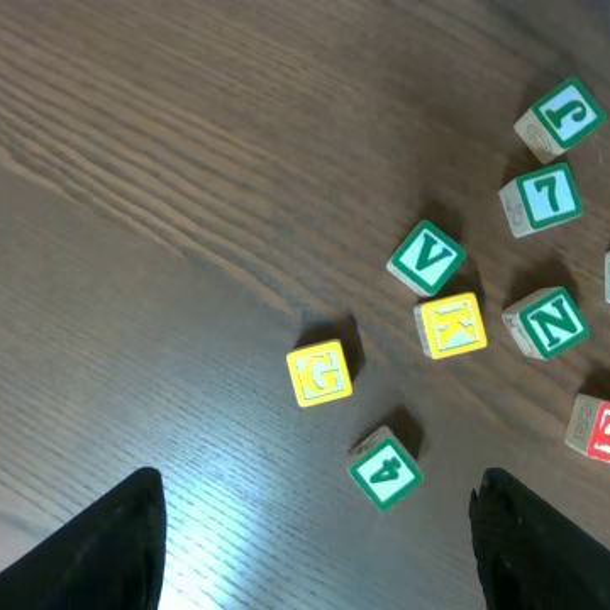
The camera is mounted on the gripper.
Starting from the centre of the picture, which direction leads away from the green block at [429, 256], right or left? Answer in JSON. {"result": "left"}
To swap the places of the yellow cube at [316, 363] and the green block at [429, 256], which way in the image must the yellow cube at [316, 363] move, right or left? Answer in JSON. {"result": "right"}
If the screen darkens row by row starting at the bottom, which of the green block at [429, 256] or the yellow cube at [316, 363] goes dark first? Answer in JSON. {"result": "the yellow cube"}
